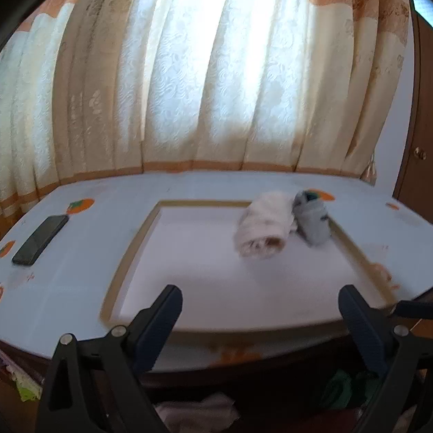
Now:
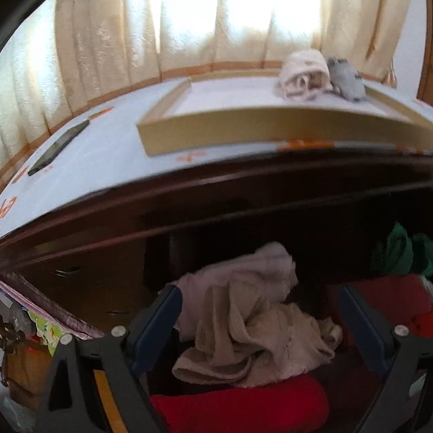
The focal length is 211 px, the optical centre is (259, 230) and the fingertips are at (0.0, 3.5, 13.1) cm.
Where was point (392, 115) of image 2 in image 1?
[345, 269]
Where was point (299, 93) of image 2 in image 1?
[256, 252]
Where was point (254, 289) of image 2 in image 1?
[199, 429]
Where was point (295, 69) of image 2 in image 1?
[252, 232]
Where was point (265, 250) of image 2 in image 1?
[211, 400]
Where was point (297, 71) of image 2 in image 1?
[253, 237]
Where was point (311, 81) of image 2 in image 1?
[268, 241]
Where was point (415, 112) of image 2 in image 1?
[368, 262]
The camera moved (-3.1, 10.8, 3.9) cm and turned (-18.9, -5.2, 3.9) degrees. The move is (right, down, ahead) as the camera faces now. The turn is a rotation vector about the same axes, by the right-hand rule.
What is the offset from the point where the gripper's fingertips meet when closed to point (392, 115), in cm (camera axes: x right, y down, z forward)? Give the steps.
In image 1: (345, 269)
Lens distortion: too large to triangulate
Depth by eye ≈ 20.8 cm
Right of the camera ≈ 17.7 cm
Down from the camera ≈ -15.2 cm
Offset = (right, down, depth) − fingertips = (17.7, -15.2, 20.8) − (0.0, 3.5, 13.1) = (17.7, -18.7, 7.7) cm
Would closing now pinch that exact spot? no
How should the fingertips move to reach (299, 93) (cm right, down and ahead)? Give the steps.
In image 1: (256, 252)
Lens distortion: too large to triangulate
Depth by eye ≈ 21.4 cm
Right of the camera ≈ 4.9 cm
Down from the camera ≈ -16.6 cm
Offset = (right, down, depth) − fingertips = (4.9, -16.6, 21.4) − (0.0, 3.5, 13.1) = (4.9, -20.1, 8.3) cm
Would closing now pinch that exact spot? no
